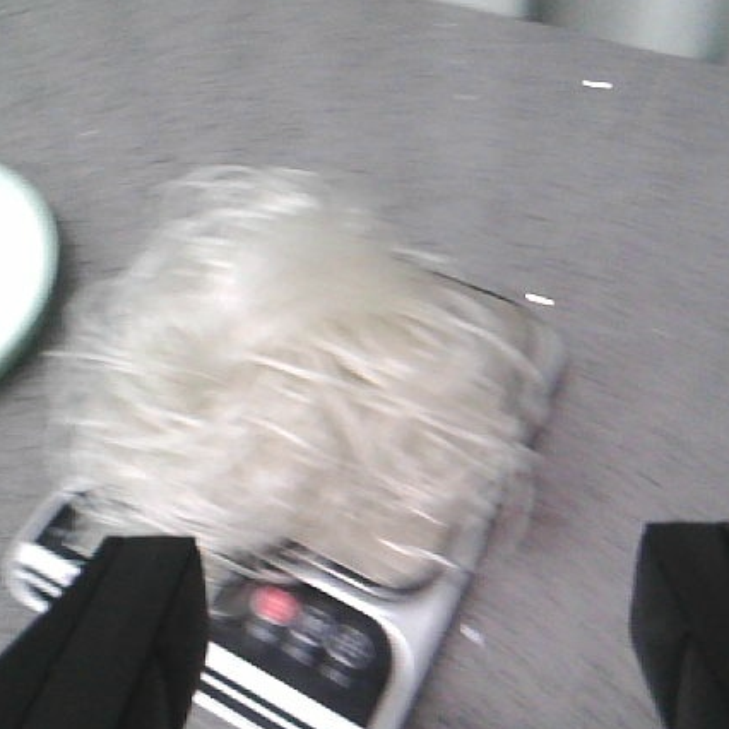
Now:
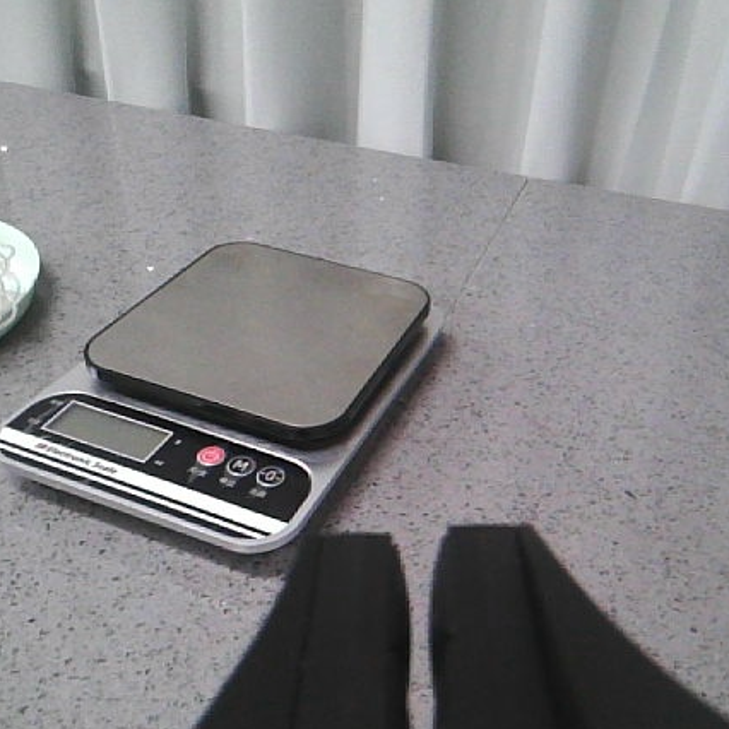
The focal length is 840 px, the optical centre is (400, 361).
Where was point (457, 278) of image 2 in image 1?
[566, 244]
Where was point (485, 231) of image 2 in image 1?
[598, 158]
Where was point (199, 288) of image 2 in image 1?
hidden
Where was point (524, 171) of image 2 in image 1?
[647, 45]
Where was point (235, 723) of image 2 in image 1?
on the gripper
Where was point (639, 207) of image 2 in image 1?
out of view
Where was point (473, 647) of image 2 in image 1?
on the gripper
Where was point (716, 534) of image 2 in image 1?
out of view
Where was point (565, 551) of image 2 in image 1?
out of view
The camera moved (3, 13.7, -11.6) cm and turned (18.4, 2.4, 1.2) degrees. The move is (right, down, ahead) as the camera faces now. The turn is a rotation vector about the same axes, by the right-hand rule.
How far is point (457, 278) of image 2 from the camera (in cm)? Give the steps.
Same point in image 1: (566, 244)
Lens distortion: small
With the camera's turn undone = (566, 244) rotated by (-18.4, -2.4, -1.2) degrees = (531, 513)
Parallax in y = 513 - 278 = 235 px
Pixels from centre = 513 - 361 = 152 px
Depth = (focal length * move down - pixels from centre * move ahead) / parallax = (840 * 13.7 - 152 * (-11.6)) / 235 = (11508 - (-1763.2)) / 235 = 13271.2 / 235 = 56.5 cm
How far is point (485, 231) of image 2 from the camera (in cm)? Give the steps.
Same point in image 1: (598, 158)
Lens distortion: small
With the camera's turn undone = (598, 158) rotated by (-18.4, -2.4, -1.2) degrees = (555, 429)
Parallax in y = 429 - 231 = 198 px
Pixels from centre = 429 - 361 = 68 px
Depth = (focal length * move down - pixels from centre * move ahead) / parallax = (840 * 13.7 - 68 * (-11.6)) / 198 = (11508 - (-788.8)) / 198 = 12296.8 / 198 = 62.1 cm
